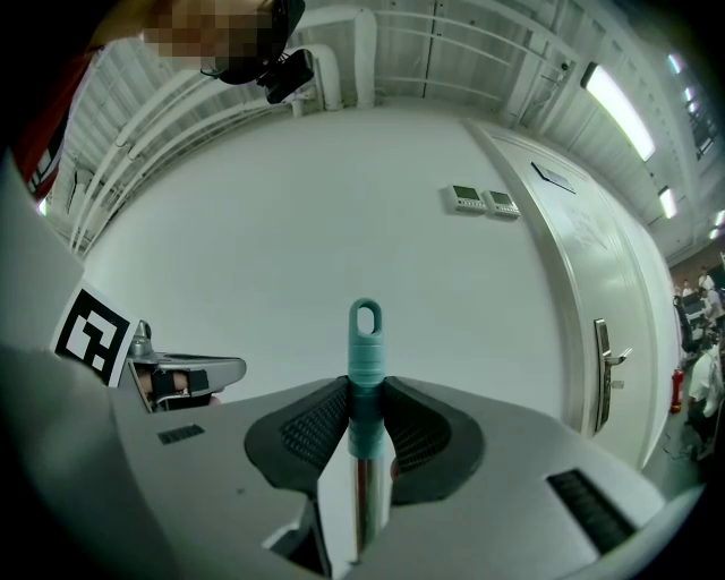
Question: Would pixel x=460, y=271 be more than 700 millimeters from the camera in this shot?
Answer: No.

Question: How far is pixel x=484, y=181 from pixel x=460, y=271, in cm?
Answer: Approximately 35.5 centimeters.

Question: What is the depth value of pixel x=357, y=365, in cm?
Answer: Approximately 10.1 centimeters.

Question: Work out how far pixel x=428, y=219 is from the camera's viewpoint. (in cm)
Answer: Approximately 35.5 centimeters.

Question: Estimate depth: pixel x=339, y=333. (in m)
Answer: Approximately 0.279 meters.

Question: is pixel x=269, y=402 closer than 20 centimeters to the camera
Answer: Yes.

